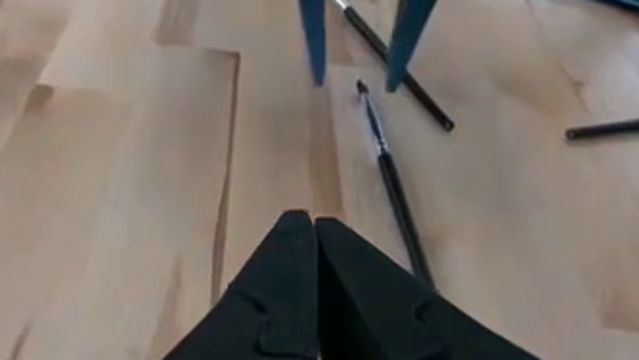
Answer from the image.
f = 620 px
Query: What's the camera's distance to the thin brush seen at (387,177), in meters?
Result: 0.250
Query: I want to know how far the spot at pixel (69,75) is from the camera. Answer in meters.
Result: 0.261
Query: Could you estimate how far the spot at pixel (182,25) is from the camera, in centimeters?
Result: 30.6
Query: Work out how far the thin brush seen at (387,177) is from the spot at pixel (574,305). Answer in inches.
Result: 3.1
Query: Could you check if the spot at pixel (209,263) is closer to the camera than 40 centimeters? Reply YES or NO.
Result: YES
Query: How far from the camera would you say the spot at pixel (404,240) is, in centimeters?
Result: 22.8
